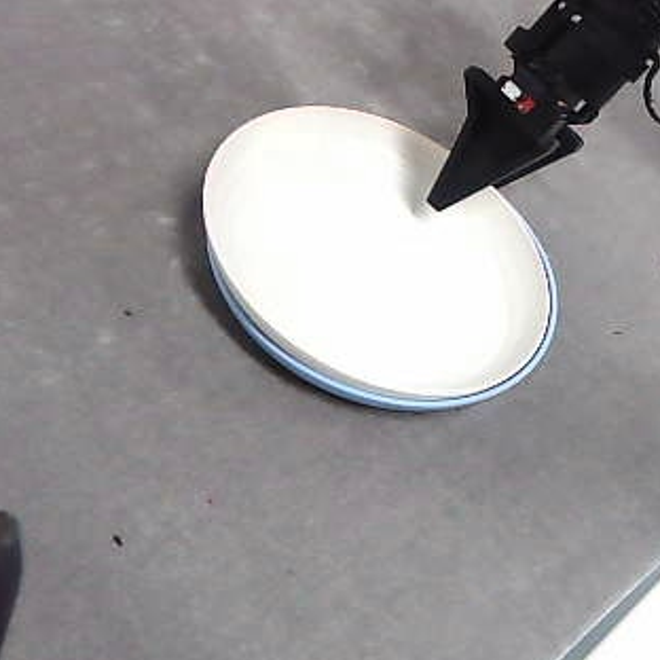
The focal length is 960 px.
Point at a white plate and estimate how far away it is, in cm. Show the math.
Position in the image: (402, 301)
Opposite edges: (225, 140), (518, 373)
Size in pixels = sqrt((518 - 225)**2 + (373 - 140)**2) = 374 px
Real size ~ 20.2 cm
Distance = focal length * real size / size in pixels = 960 * 20.2 / 374 = 51.9 cm
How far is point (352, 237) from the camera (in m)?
0.542
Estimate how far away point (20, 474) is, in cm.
41.2
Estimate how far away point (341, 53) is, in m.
0.679
